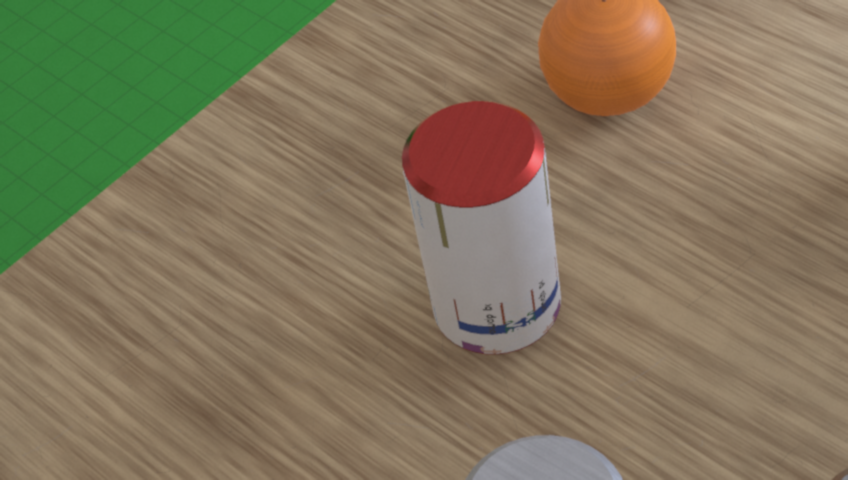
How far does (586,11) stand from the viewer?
831 mm

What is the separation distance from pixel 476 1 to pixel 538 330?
0.870 ft

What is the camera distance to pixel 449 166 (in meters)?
0.70

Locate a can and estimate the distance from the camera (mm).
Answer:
(484,225), 698 mm

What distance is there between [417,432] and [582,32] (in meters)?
0.23

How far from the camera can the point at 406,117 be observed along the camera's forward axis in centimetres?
89.6

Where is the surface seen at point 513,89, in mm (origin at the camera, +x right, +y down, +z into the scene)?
(52, -88, 899)

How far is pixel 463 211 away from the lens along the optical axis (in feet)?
2.27

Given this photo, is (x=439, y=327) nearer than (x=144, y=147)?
Yes

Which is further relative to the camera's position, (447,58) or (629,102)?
(447,58)

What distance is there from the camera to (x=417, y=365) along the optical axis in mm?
782

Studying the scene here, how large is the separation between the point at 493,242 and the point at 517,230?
0.49 inches

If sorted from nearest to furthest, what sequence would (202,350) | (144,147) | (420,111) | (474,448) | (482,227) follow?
(482,227)
(474,448)
(202,350)
(420,111)
(144,147)

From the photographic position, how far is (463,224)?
0.70 metres

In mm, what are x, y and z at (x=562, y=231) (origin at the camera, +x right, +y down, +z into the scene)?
(74, -5, 825)

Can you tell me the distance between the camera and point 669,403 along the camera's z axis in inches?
29.43

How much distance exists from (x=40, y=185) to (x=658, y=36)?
1.31m

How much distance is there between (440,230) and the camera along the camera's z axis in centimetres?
70.9
